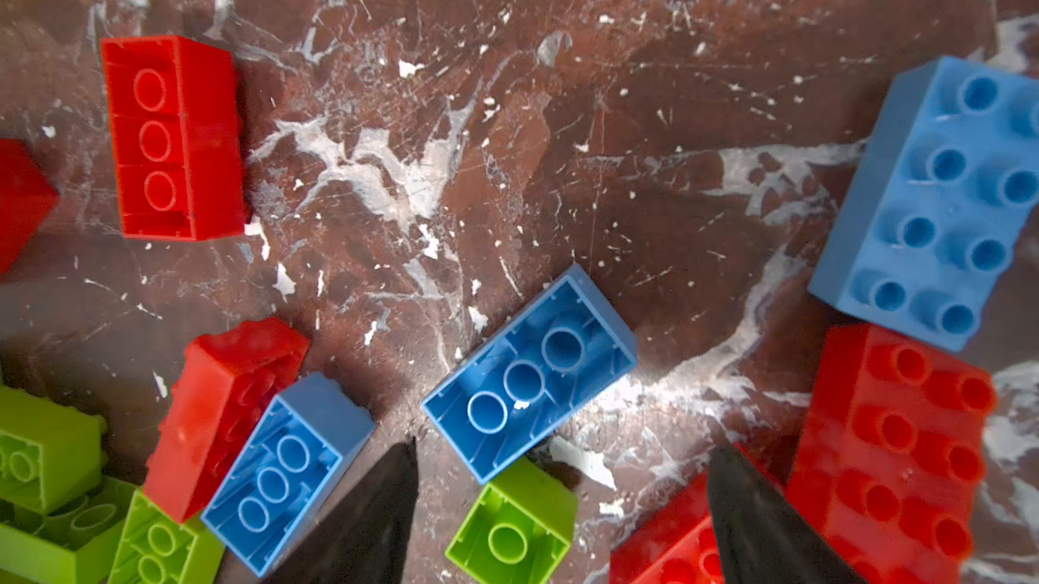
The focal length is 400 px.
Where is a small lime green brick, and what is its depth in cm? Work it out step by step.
Position in the image: (514, 524)
Edge pixels: (476, 501), (562, 560)
Size in pixels = √((562 − 476)² + (560 − 501)²) = 104 px
Real size ≈ 3.2 cm
Distance from the camera = focal length × real size / size in pixels = 400 × 3.2 / 104 = 12.3 cm
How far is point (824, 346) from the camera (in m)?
0.128
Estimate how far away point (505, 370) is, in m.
0.131
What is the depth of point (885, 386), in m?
0.107
